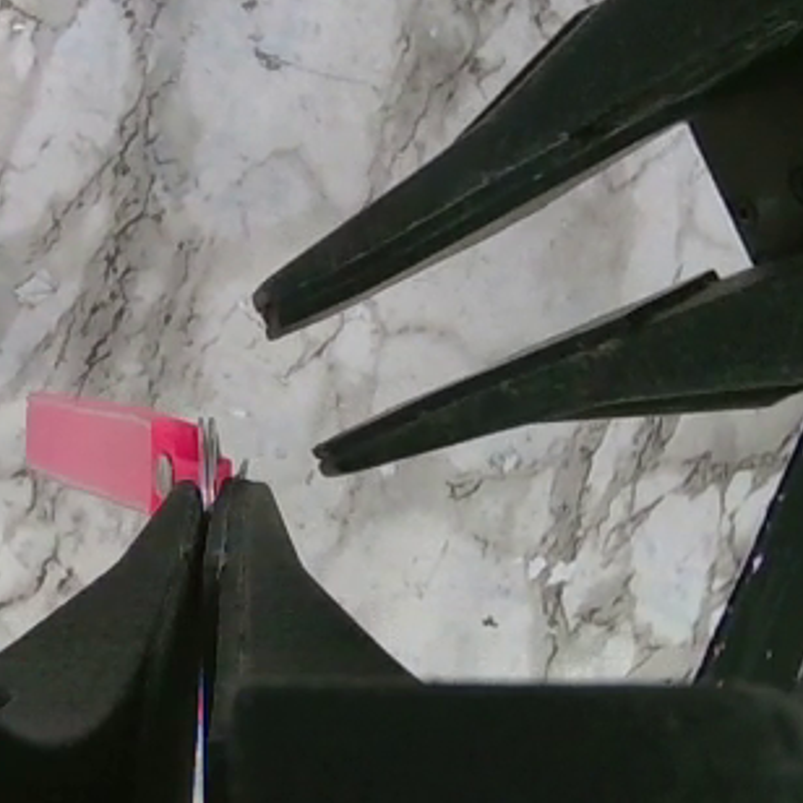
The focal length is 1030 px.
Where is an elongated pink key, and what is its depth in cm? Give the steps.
Position in the image: (126, 454)
Endpoints: (113, 501), (136, 407)
Size in pixels = sqrt((136 - 113)^2 + (501 - 407)^2) = 97 px
True size: about 1.9 cm
Distance = focal length * true size / size in pixels = 1030 * 1.9 / 97 = 20.2 cm
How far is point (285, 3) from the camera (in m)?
0.311
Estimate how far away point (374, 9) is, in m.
0.321
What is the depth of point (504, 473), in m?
0.343
